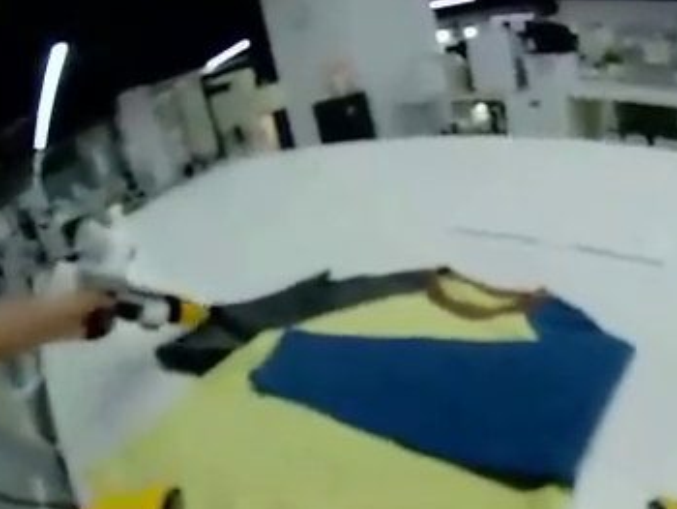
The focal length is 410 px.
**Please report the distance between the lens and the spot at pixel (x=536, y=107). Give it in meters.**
Depth: 2.102 m.

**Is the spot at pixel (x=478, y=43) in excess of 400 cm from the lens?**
no

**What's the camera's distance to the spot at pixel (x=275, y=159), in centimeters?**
About 162.9 cm.

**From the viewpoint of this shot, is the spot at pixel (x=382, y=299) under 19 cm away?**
no

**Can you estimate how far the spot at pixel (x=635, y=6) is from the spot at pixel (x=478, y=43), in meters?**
Straight line: 3.664 m.

